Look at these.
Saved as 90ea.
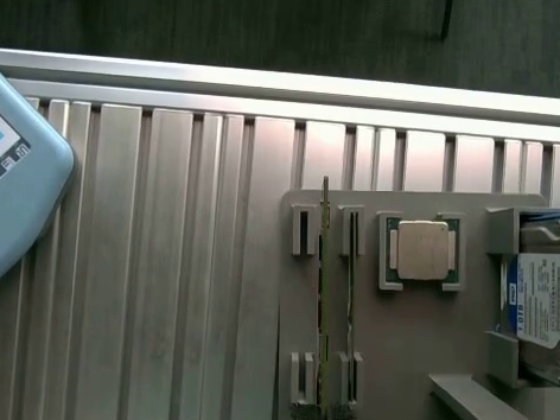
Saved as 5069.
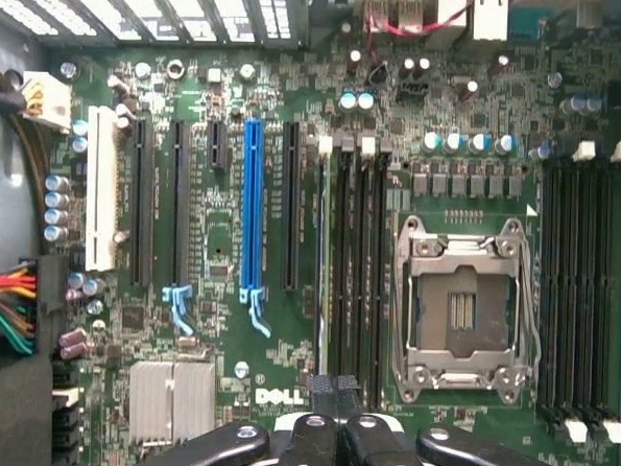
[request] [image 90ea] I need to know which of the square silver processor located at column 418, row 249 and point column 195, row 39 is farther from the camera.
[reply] point column 195, row 39
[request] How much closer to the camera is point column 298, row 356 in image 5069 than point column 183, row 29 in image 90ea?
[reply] 104 cm
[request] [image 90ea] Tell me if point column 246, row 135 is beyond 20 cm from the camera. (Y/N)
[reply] Y
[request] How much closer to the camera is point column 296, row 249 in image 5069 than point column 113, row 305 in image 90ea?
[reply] 13 cm
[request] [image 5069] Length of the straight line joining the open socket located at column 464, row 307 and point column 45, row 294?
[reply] 22 cm
